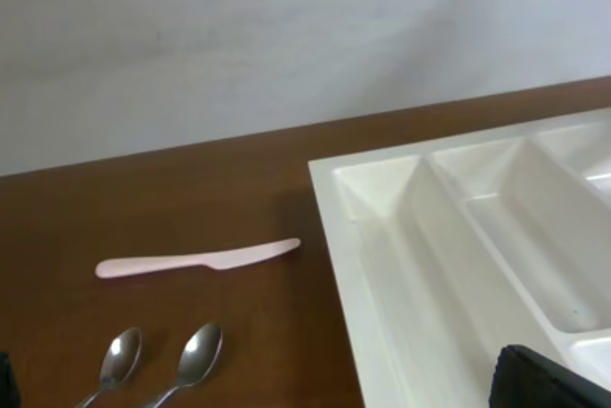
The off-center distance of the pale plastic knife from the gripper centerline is 0.121 m to the left.
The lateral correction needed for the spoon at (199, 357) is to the left.
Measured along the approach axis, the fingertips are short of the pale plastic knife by 0.292 m.
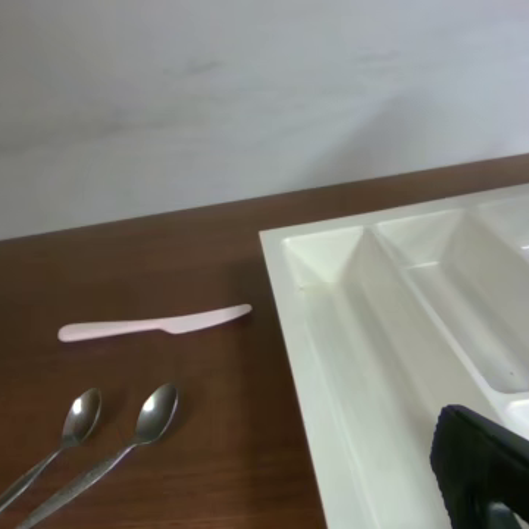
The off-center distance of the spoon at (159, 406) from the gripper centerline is 0.034 m to the left.
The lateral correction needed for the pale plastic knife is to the left.
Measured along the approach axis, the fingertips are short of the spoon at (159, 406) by 0.172 m.
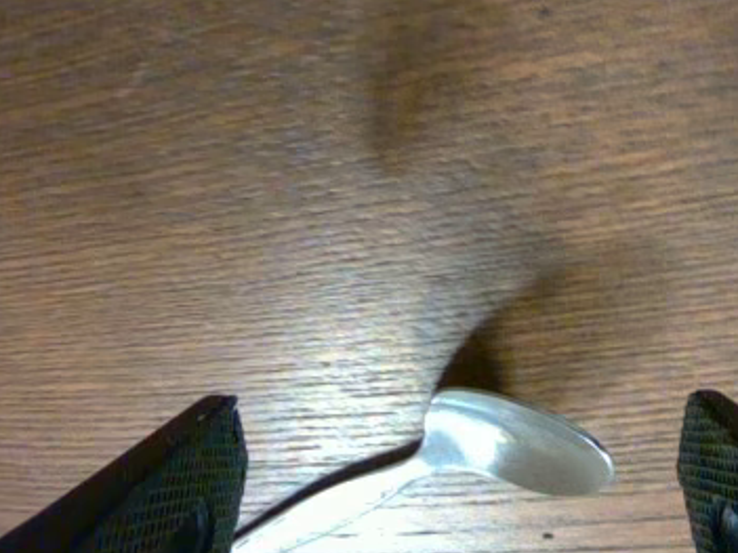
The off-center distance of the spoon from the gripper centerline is 0.005 m to the right.
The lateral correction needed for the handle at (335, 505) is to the left.
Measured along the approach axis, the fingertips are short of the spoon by 0.021 m.
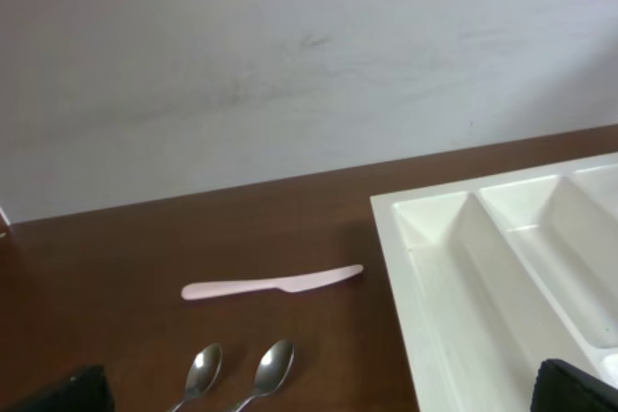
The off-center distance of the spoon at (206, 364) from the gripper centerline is 0.088 m to the left.
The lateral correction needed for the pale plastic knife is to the left.
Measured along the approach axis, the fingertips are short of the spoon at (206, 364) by 0.183 m.
